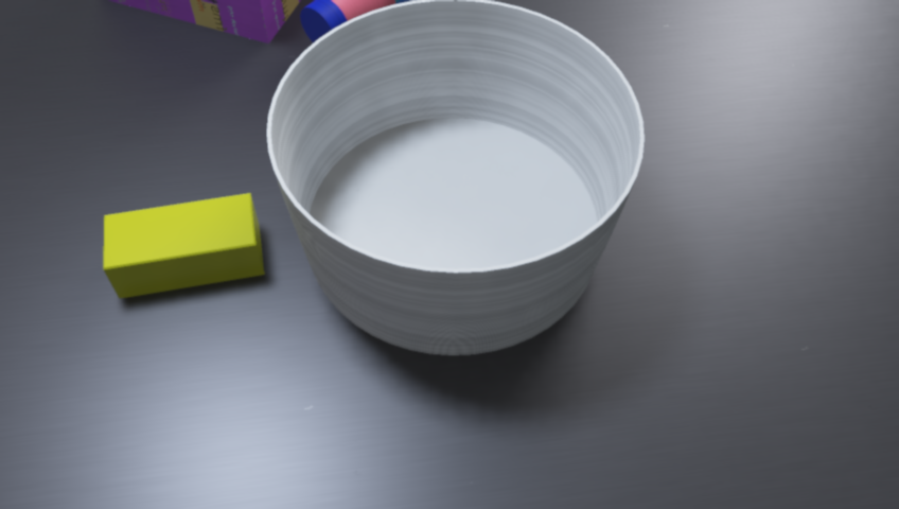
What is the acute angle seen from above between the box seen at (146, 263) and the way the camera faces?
About 77 deg.
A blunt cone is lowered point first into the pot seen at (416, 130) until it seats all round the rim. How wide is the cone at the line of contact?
About 7 inches.
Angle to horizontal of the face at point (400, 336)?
About 84 deg.
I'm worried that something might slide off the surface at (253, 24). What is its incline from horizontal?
About 90 deg.
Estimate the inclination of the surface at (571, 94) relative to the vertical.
About 5 deg.
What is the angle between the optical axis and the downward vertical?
About 36 deg.
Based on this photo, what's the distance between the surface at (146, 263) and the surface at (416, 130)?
About 7 inches.
